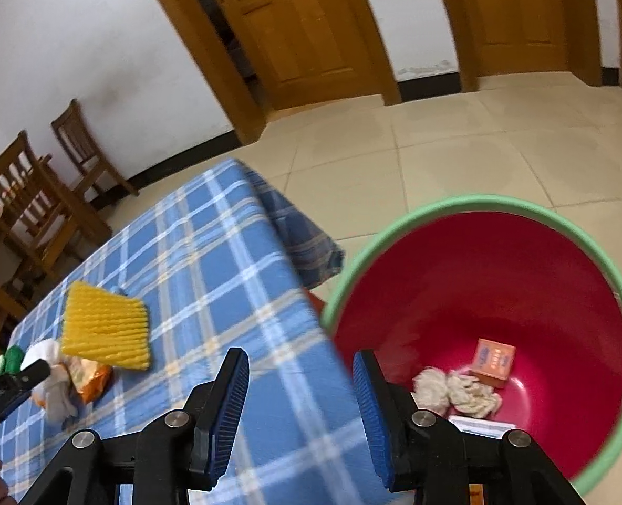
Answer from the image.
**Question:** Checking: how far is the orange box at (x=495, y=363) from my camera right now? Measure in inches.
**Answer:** Around 13.0 in.

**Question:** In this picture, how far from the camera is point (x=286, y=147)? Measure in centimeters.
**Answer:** Around 169.4 cm.

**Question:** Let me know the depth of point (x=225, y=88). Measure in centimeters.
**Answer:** Around 168.0 cm.

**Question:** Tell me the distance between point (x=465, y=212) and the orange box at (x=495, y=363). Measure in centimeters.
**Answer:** Around 20.6 cm.

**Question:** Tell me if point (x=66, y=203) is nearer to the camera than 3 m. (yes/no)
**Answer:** Yes.

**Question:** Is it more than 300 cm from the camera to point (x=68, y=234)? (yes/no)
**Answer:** No.

